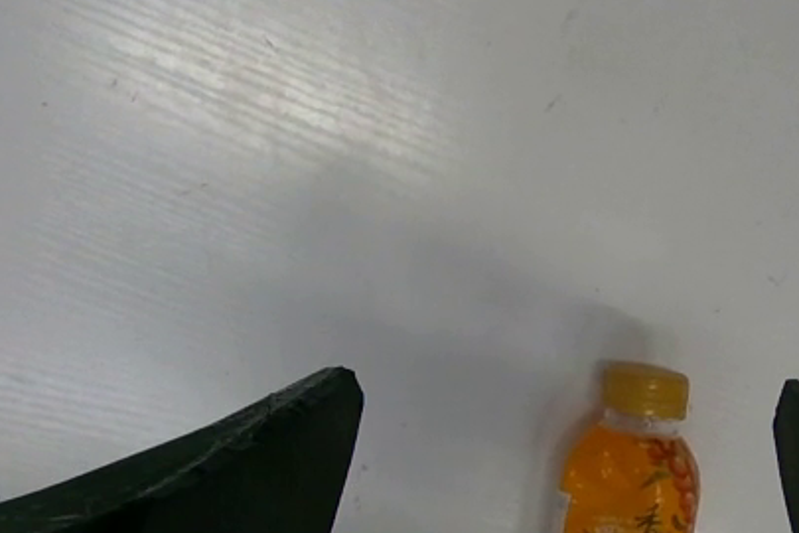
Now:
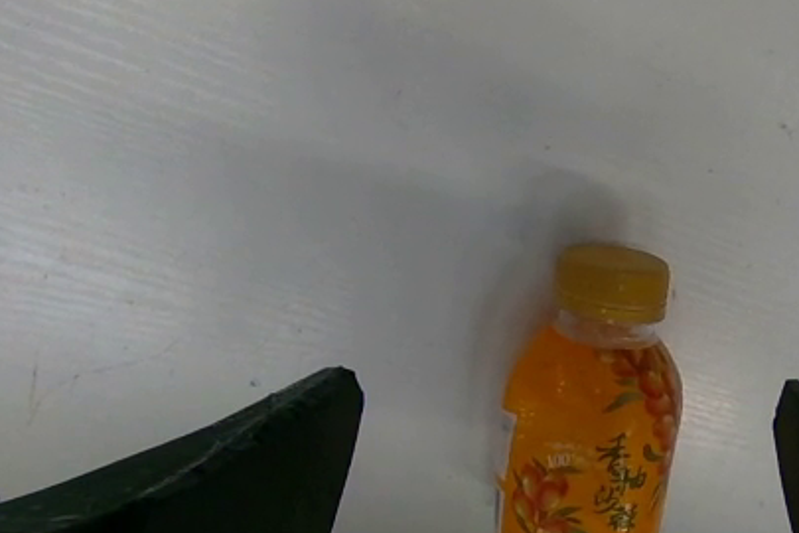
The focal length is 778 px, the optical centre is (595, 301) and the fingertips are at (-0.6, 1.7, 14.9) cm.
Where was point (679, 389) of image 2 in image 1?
[698, 476]
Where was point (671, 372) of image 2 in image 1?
[692, 461]
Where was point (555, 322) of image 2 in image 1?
[601, 420]
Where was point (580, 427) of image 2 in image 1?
[621, 502]
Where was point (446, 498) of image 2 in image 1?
out of view
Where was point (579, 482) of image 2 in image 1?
out of view
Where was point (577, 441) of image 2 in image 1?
[618, 514]
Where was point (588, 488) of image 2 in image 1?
out of view
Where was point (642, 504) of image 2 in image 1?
out of view
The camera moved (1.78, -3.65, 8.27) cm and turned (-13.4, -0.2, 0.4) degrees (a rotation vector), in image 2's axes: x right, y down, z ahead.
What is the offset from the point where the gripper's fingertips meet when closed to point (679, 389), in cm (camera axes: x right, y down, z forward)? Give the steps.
Match in image 1: (698, 476)
Lens distortion: small
Corrected for the turn = (698, 476) rotated by (13.4, 0.2, -0.4) degrees = (699, 291)
Shift in y = 291 - 389 = -98 px
Pixels from centre = 291 - 301 = -10 px
Depth = (focal length * move down - pixels from centre * move ahead) / shift = (778 * (-3.65) - (-10) * 8.27) / (-98) = (-2839.7 - (-82.7)) / (-98) = -2757 / (-98) = 28.1 cm
Right of the camera = (x - centre x) * depth / focal length = (679 - 595) * 28.1 / 778 = 3.0 cm
Down from the camera = (y - centre y) * depth / focal length = (389 - 301) * 28.1 / 778 = 3.2 cm
From the fingertips = (right, down, depth) - fingertips = (3.0, 3.2, 28.1) - (-0.6, 1.7, 14.9) = (3.6, 1.5, 13.2) cm
Between the fingers? no
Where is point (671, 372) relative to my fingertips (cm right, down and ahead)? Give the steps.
Match in image 1: (692, 461)
Lens distortion: small
Corrected for the turn = (692, 461) rotated by (13.4, 0.2, -0.4) degrees = (693, 276)
Shift in y = 276 - 372 = -96 px
Pixels from centre = 276 - 301 = -25 px
Depth = (focal length * move down - pixels from centre * move ahead) / shift = (778 * (-3.65) - (-25) * 8.27) / (-96) = (-2839.7 - (-206.75)) / (-96) = -2632.95 / (-96) = 27.4 cm
Right of the camera = (x - centre x) * depth / focal length = (671 - 595) * 27.4 / 778 = 2.7 cm
Down from the camera = (y - centre y) * depth / focal length = (372 - 301) * 27.4 / 778 = 2.5 cm
From the fingertips = (right, down, depth) - fingertips = (2.7, 2.5, 27.4) - (-0.6, 1.7, 14.9) = (3.3, 0.8, 12.5) cm
Between the fingers? no
